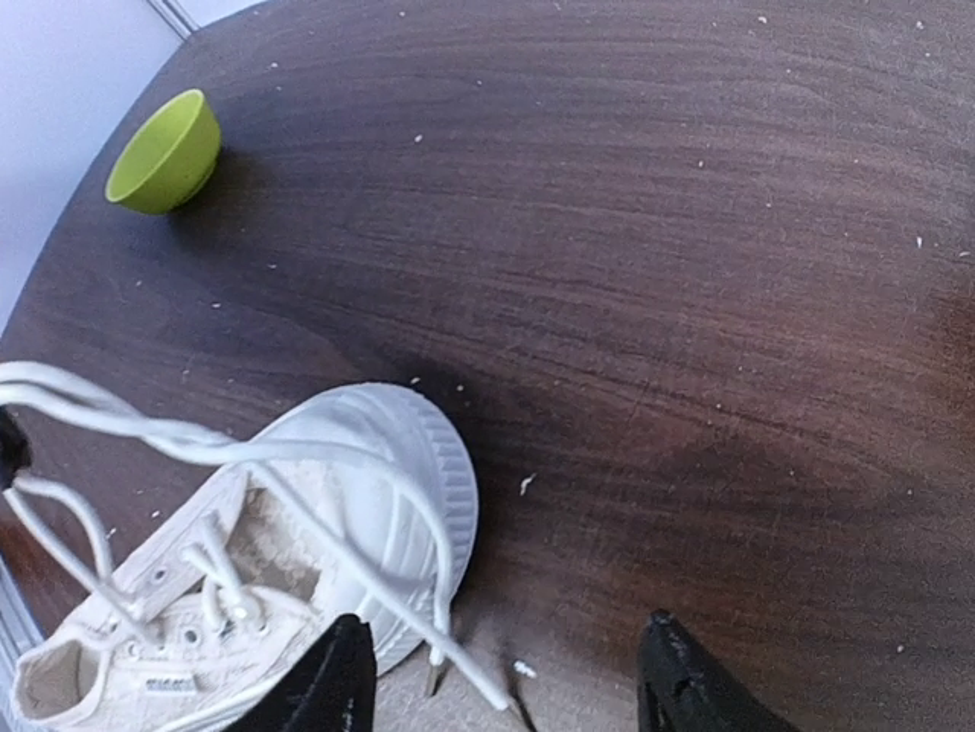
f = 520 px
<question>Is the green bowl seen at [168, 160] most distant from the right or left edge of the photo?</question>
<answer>right</answer>
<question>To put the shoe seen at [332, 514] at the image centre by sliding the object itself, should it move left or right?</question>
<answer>right</answer>
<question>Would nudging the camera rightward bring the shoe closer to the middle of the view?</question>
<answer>no</answer>
